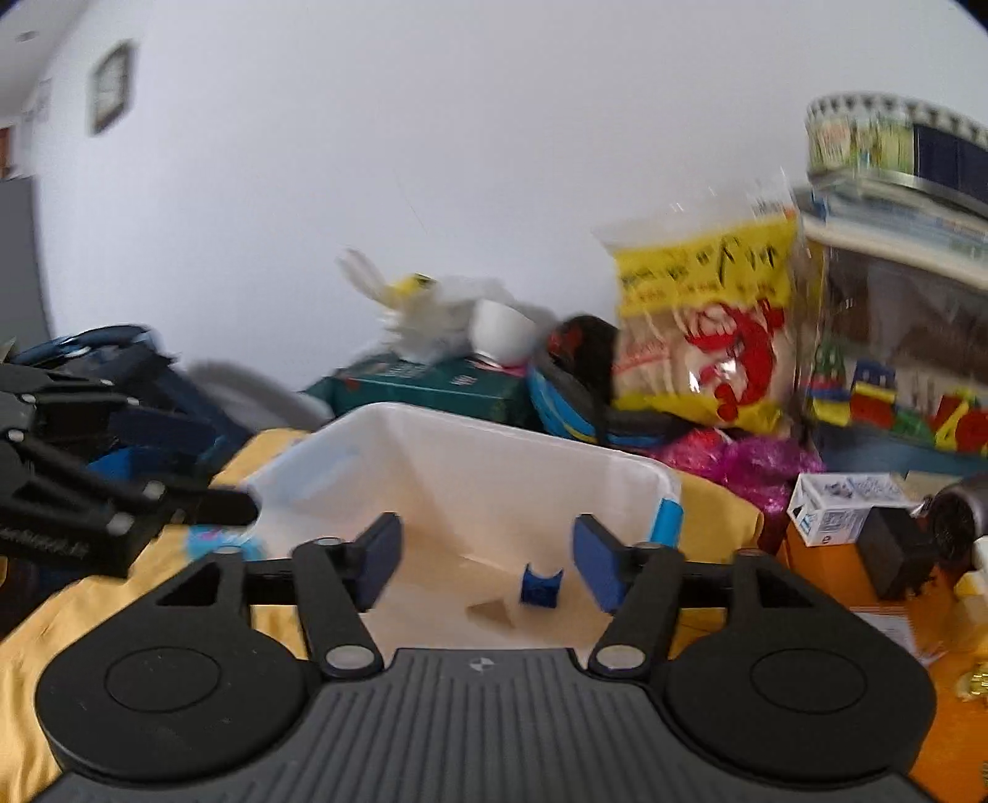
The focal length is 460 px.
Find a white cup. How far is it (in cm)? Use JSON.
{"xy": [504, 334], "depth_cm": 60.7}
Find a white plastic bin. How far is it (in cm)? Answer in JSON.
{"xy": [470, 458], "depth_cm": 38.3}
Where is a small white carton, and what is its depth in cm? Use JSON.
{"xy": [840, 510], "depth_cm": 25.9}
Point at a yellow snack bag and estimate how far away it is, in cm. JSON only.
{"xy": [711, 334], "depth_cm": 43.7}
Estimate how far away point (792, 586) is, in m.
0.068
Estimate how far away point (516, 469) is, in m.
0.363
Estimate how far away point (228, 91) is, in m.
0.678
